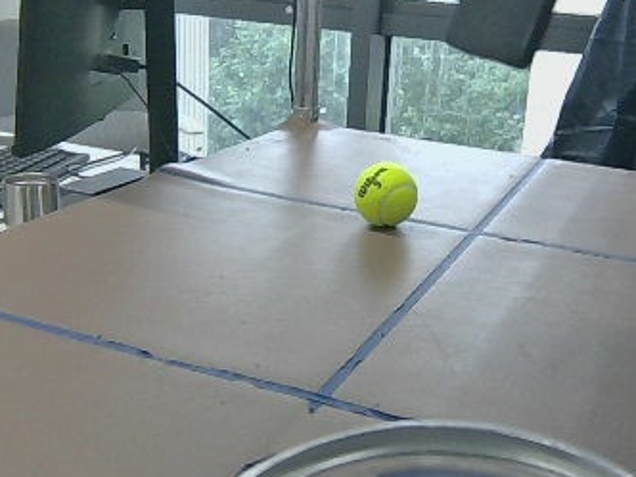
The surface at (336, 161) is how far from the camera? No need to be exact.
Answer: Roughly 47 inches.
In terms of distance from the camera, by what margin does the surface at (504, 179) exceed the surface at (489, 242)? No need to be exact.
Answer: Roughly 10 inches.
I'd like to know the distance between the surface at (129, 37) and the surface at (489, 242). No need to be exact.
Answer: Roughly 25 inches.
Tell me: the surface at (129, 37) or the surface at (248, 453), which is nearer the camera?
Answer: The surface at (248, 453).
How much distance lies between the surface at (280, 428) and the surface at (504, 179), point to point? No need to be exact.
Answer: Roughly 27 inches.
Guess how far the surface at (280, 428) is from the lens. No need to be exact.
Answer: Roughly 22 inches.
